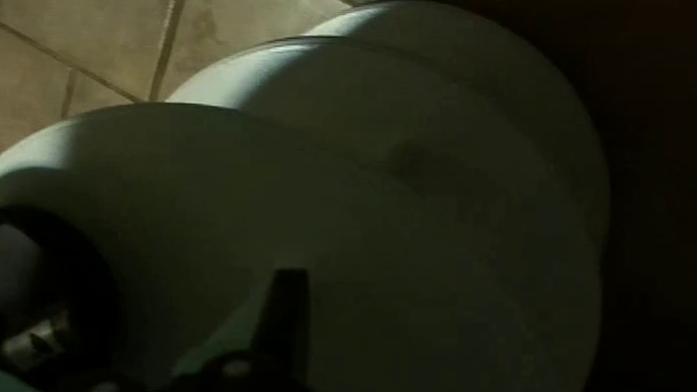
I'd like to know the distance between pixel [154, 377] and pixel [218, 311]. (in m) 0.091m
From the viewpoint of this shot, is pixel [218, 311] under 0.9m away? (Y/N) Y
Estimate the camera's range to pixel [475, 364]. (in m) 0.446m
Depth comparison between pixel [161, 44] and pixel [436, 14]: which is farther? pixel [161, 44]
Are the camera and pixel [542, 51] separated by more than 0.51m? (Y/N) Y
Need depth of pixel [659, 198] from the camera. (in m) 1.034m
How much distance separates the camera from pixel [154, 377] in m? 0.545m
